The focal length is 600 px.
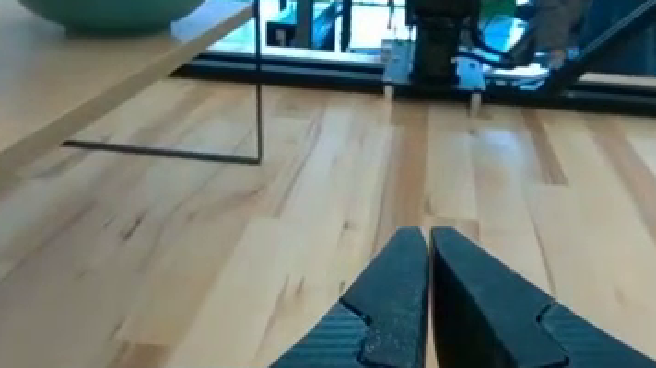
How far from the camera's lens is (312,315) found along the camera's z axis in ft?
1.23

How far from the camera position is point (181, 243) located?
44.4 cm

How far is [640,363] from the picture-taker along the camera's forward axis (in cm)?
6.0

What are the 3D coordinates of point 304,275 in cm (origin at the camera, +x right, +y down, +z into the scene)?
(-1.5, 6.2, 41.4)

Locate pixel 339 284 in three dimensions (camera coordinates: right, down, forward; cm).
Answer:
(0.9, 6.7, 40.4)

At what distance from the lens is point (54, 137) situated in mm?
247

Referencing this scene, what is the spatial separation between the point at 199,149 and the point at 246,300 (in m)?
0.24

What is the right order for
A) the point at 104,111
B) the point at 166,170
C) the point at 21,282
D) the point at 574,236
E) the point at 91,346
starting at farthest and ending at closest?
1. the point at 166,170
2. the point at 574,236
3. the point at 21,282
4. the point at 91,346
5. the point at 104,111

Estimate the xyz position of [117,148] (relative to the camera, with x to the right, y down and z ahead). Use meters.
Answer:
(-0.203, -0.035, 0.591)

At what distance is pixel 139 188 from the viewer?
0.52m

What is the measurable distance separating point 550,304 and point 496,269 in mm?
12

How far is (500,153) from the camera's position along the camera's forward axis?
608 millimetres

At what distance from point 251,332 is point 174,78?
0.52 metres

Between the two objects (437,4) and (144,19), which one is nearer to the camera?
(144,19)

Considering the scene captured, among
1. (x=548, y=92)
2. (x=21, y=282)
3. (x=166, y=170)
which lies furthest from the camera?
(x=548, y=92)

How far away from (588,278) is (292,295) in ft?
0.69

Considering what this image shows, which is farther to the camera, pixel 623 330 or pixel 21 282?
pixel 21 282

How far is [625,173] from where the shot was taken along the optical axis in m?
0.57

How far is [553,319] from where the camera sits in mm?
69

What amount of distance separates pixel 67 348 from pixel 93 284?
59mm

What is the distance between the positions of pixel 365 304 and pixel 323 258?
0.36m

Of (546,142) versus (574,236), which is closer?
(574,236)

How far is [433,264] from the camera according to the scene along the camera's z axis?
0.09 metres
